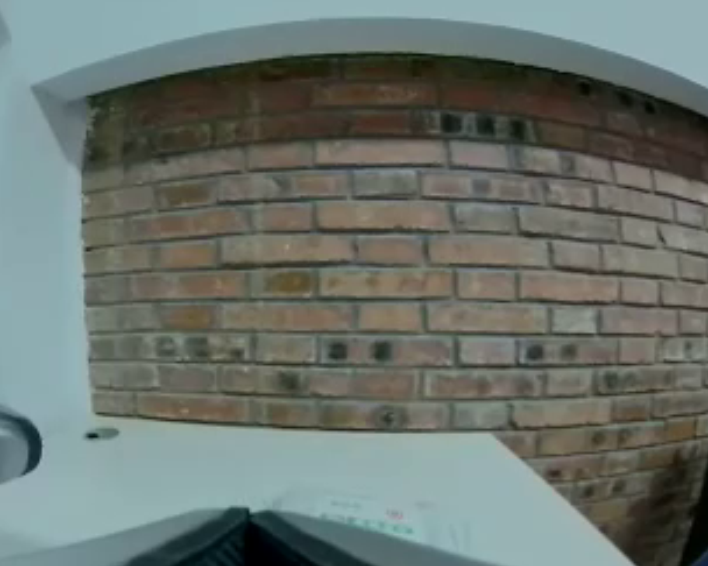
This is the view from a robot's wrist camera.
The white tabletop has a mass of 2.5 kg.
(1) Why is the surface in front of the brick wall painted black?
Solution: The surface in front of the brick wall is white, not black.
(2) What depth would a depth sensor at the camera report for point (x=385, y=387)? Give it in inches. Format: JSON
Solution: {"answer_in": 24.9}
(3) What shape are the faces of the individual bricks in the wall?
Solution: Rectangular
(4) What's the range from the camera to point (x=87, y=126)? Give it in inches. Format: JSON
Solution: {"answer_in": 23.7}
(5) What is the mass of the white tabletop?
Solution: 2.5 kg
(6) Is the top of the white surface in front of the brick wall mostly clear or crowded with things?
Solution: The visible part of the white surface is mostly clear.
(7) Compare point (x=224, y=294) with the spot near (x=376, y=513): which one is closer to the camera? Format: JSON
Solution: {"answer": "spot near (x=376, y=513)"}
